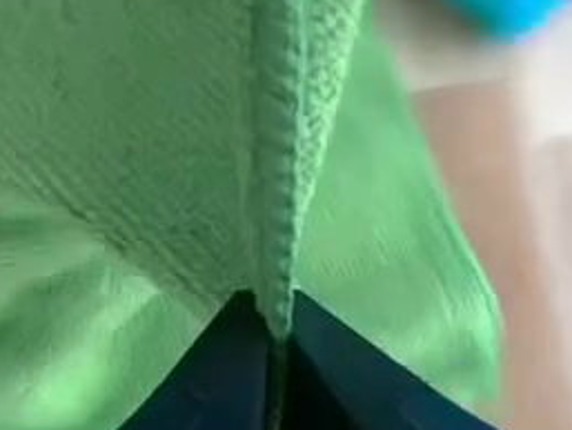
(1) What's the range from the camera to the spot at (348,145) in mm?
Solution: 200 millimetres.
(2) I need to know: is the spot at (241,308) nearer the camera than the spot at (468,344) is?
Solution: Yes.
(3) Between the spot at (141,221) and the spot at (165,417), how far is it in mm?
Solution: 73 millimetres.
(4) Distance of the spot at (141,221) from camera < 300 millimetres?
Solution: Yes.
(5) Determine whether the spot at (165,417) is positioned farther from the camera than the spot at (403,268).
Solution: No.
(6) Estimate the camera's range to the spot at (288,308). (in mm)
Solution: 98 millimetres.
